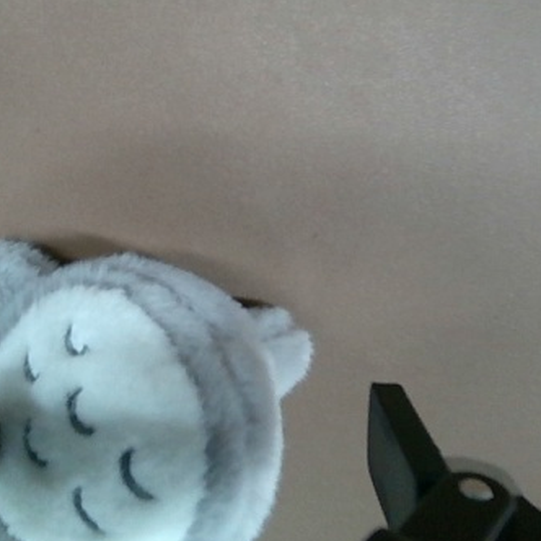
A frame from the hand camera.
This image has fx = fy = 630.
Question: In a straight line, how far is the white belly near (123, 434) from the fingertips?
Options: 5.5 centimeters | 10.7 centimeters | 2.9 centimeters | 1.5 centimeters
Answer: 2.9 centimeters

